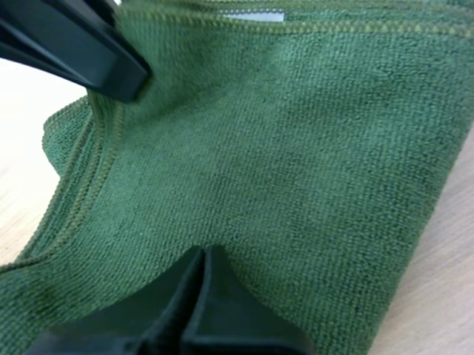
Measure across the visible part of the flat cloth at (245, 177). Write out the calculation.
True size: about 17.0 cm
Edge pixels: (61, 177), (446, 177)
Apparent size = 446 - 61 = 385 px
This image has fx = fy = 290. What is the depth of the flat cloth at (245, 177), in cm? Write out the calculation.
Depth = focal length * true size / apparent size = 290 * 17.0 / 385 = 12.8 cm
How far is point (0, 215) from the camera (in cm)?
19.9
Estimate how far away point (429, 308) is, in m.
0.117
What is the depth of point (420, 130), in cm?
10.2
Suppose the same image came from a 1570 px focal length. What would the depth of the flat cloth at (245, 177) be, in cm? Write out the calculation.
Depth = focal length * true size / apparent size = 1570 * 17.0 / 385 = 69.3 cm
